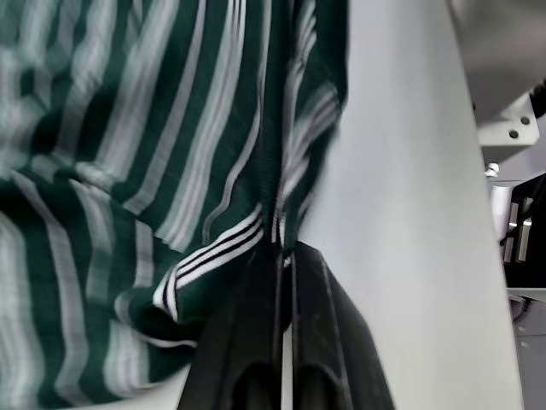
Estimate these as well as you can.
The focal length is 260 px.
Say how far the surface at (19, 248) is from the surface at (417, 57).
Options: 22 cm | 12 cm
22 cm
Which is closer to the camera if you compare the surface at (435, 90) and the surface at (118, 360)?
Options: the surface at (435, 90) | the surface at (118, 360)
the surface at (118, 360)
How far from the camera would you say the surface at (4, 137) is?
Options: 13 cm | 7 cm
13 cm
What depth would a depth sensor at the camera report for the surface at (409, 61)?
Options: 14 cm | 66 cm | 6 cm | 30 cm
14 cm
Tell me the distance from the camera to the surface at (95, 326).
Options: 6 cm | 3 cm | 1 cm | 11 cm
11 cm
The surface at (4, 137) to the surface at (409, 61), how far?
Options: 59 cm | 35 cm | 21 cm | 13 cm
21 cm
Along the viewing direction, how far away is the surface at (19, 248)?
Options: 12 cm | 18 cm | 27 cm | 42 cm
12 cm
